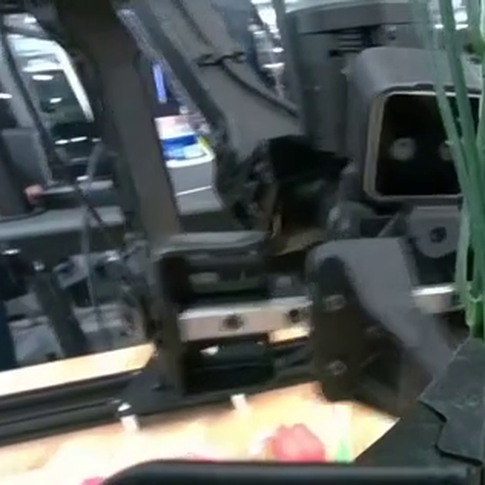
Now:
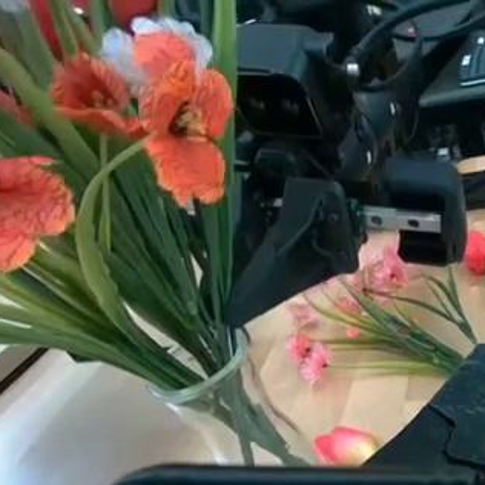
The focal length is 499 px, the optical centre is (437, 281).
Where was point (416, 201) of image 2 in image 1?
moved
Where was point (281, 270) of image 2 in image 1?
moved
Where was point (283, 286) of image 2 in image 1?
moved
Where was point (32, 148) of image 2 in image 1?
out of view
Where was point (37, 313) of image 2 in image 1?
out of view
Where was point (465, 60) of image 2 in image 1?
hidden
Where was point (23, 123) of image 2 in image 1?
out of view
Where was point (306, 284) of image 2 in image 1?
moved
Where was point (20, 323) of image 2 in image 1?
out of view
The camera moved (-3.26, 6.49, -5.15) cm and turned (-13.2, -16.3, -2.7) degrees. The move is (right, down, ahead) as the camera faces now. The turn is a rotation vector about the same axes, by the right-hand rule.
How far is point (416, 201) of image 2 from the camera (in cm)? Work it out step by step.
Same point in image 1: it moved, so can't triangulate
Depth by eye ≈ 25.1 cm
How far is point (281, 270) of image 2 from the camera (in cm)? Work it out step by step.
Same point in image 1: it moved, so can't triangulate
Depth by eye ≈ 22.7 cm
